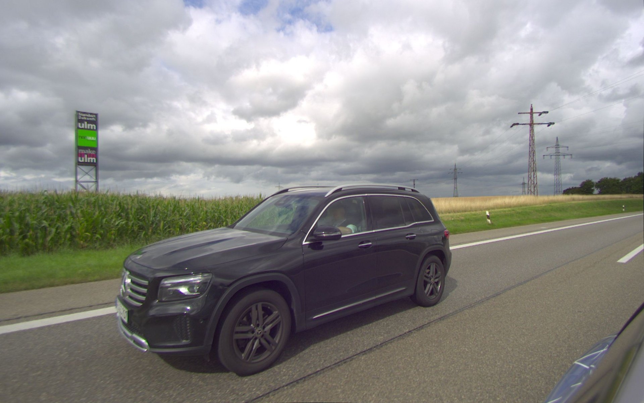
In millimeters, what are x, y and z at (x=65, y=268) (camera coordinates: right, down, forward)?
(-5105, 1380, 6733)

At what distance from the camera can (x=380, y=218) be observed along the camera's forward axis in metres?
4.82

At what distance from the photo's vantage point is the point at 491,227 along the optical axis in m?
17.7

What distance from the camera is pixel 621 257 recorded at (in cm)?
871

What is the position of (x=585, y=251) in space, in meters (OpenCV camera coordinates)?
(7.66, 1.48, 9.52)

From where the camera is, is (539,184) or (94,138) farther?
(94,138)

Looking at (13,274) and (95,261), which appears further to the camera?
(95,261)

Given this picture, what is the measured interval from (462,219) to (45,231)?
2156 centimetres

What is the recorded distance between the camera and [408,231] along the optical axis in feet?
14.5

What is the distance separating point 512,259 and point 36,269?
33.9 feet

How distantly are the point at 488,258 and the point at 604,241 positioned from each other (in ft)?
21.9

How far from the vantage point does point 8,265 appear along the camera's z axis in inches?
288

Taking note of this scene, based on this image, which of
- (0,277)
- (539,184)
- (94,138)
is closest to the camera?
(0,277)

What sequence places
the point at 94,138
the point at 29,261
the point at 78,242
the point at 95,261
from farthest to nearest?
the point at 94,138, the point at 78,242, the point at 29,261, the point at 95,261

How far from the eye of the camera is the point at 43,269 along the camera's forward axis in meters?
6.62

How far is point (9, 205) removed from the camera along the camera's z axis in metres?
9.52

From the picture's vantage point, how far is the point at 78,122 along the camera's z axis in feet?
238

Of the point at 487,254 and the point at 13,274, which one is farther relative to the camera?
the point at 487,254

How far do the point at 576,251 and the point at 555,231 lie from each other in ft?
23.0

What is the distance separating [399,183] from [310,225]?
155cm

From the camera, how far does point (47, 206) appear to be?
10734 millimetres

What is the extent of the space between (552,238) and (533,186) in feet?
152

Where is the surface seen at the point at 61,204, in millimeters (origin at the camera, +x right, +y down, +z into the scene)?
(-8353, 204, 10842)
